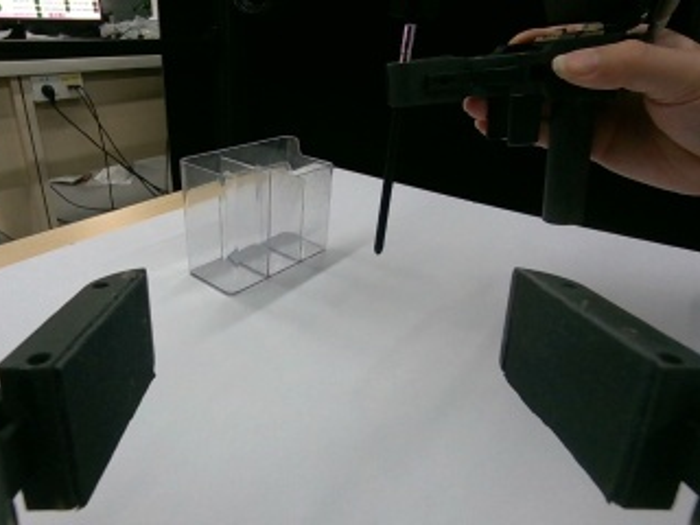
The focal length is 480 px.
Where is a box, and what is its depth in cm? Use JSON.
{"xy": [259, 213], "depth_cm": 37.4}
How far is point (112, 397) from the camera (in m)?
0.08
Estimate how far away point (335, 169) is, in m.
0.71
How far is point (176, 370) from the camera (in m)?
0.31
